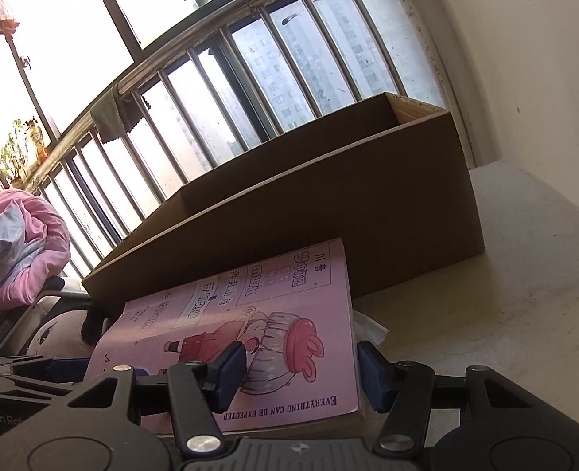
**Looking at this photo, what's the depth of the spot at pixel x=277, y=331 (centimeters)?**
approximately 14.3 cm

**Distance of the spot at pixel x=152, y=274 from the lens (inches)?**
approximately 9.6 in

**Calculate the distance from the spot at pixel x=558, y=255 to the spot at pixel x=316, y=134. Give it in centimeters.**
approximately 35.3 cm

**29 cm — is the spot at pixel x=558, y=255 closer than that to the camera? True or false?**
true

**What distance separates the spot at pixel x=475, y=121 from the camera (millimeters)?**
approximately 750 mm

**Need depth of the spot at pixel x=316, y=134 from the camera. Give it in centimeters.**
approximately 45.1 cm

